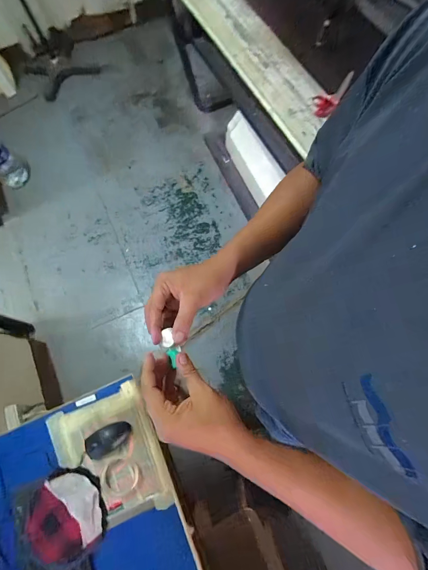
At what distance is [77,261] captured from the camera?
179.9 centimetres

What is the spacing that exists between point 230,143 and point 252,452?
188.4cm

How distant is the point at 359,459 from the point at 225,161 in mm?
1959

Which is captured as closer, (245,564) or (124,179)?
(245,564)

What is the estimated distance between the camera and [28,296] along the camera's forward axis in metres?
1.648

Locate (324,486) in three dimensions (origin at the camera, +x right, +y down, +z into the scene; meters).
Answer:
(0.129, 0.236, 0.332)

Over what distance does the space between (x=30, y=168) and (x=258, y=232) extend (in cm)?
247.8

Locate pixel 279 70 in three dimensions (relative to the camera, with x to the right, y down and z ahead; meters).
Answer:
(0.235, -0.766, 1.017)

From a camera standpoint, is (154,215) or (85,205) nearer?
(154,215)

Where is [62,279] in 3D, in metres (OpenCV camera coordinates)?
(-0.909, -0.035, 1.712)

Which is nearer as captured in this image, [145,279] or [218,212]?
[145,279]

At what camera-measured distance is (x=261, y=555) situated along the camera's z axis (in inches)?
37.10

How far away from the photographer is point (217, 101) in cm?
229.6

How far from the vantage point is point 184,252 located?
1790mm

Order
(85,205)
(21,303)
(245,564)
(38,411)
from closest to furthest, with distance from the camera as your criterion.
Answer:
(245,564), (38,411), (21,303), (85,205)

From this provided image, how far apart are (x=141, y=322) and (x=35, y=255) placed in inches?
33.20

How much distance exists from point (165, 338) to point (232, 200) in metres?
1.623

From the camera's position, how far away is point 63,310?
163.4 cm

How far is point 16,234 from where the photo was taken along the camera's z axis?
2.025m

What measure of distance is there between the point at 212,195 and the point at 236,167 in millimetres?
240

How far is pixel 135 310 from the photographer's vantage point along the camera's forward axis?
164.0 centimetres

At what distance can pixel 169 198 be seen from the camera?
1952mm

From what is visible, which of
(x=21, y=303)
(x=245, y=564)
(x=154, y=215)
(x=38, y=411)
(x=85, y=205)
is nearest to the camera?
(x=245, y=564)
